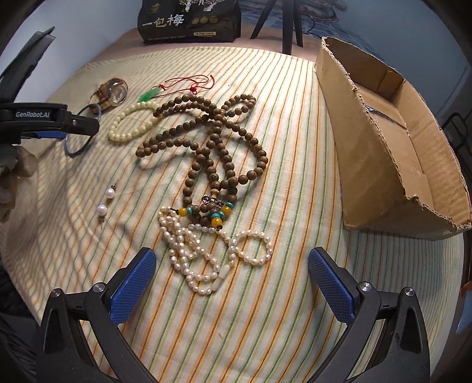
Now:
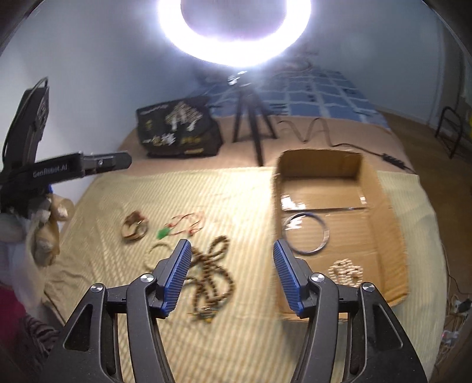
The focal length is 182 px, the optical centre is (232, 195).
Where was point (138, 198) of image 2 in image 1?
[121, 73]
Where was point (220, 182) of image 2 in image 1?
[238, 56]
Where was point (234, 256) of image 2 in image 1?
[263, 122]
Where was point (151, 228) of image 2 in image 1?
[132, 94]
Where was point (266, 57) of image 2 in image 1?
out of view
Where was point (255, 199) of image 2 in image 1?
[286, 75]
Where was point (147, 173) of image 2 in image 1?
[139, 54]
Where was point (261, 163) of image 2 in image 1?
[288, 55]
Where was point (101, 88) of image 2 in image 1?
out of view
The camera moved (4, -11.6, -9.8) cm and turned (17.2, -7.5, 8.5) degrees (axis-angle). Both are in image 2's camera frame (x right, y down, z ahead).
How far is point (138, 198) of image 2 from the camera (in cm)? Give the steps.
Match in image 1: (121, 73)
Lens distortion: too large to triangulate
Depth: about 39.5 cm
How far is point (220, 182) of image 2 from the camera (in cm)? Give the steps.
Match in image 1: (238, 56)
Lens distortion: too large to triangulate
Depth: about 37.3 cm
